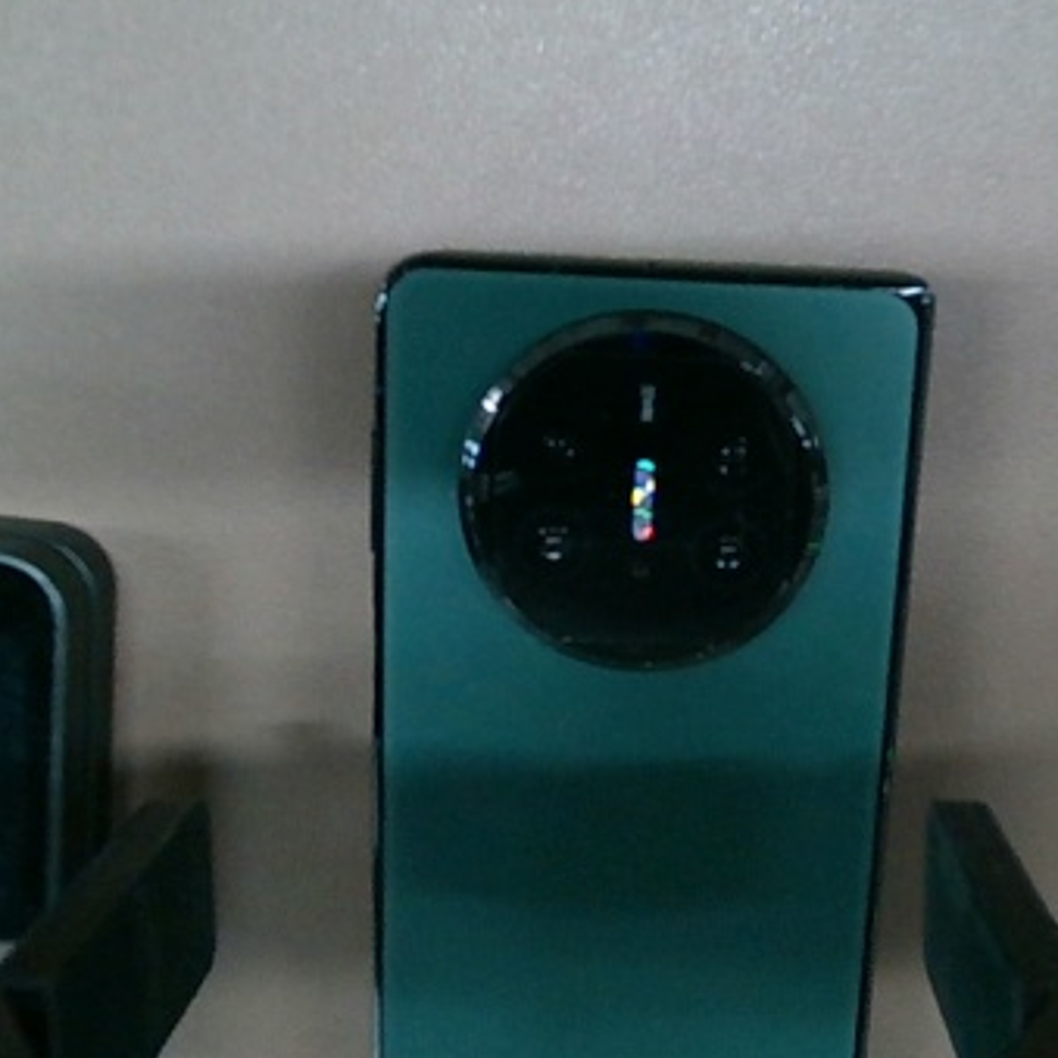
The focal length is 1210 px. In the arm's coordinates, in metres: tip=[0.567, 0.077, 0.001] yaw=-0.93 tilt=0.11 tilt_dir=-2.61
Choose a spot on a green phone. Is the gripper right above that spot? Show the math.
Green phone: pixel (647, 672)
Where the gripper would land: (570, 829)
Error right in the picture ≈ 0.012 m
Error up in the picture ≈ 0.024 m
Picture right, in the arm's axes = (cos(yaw), sin(yaw)) = (cos(-0.93), sin(-0.93)) = (0.598, -0.802)
Picture up, in the arm's axes = (-sin(yaw), cos(yaw)) = (0.802, 0.598)
Move = error right · picture right + error up · picture up = 0.012 · (0.598, -0.802) + 0.024 · (0.802, 0.598) = (0.026, 0.005) m
Target = tip + move = (0.567, 0.077) + (0.026, 0.005) = (0.593, 0.082) m
Length of the move = √(0.026² + 0.005²) = 0.026 m
Lined up (within 0.02 m)? 0.026 ≥ 0.02, so no
